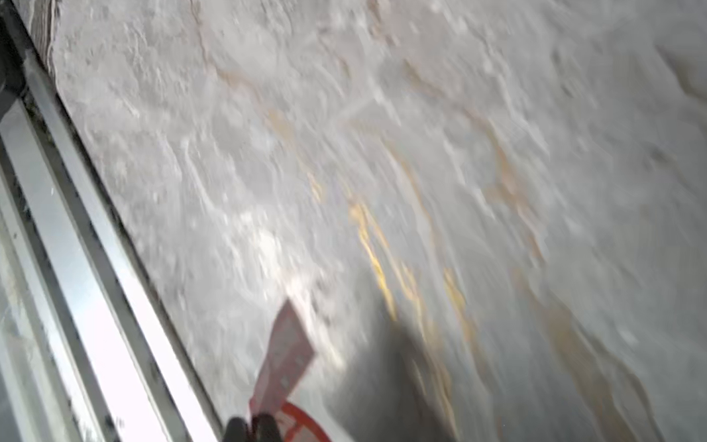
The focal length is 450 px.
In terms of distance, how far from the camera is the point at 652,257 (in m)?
0.127

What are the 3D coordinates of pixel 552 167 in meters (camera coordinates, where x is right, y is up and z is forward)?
(0.051, 0.014, 0.134)

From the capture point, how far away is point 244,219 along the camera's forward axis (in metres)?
0.158

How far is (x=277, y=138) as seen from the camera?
158 millimetres

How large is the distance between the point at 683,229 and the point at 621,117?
0.029m

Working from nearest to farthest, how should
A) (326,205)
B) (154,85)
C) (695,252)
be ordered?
(695,252) → (326,205) → (154,85)

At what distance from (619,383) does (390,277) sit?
0.057 meters

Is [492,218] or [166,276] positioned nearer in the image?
[492,218]

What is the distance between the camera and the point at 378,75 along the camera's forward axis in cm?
15.0

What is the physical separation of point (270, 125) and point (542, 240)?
91mm

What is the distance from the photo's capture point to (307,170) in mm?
153

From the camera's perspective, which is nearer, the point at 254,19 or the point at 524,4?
the point at 524,4

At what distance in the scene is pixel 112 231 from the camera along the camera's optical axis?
0.576ft

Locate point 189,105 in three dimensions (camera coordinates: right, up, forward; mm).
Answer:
(-68, 44, 171)

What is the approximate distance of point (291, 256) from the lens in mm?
152

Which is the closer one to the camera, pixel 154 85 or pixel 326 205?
pixel 326 205

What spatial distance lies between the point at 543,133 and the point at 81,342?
0.613ft

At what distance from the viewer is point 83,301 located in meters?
0.176

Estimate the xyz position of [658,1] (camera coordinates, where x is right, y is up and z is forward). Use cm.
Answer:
(7.6, 5.3, 13.1)

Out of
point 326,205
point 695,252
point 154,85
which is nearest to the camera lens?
point 695,252

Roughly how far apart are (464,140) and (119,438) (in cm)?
16.5

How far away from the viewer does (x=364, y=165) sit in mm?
148
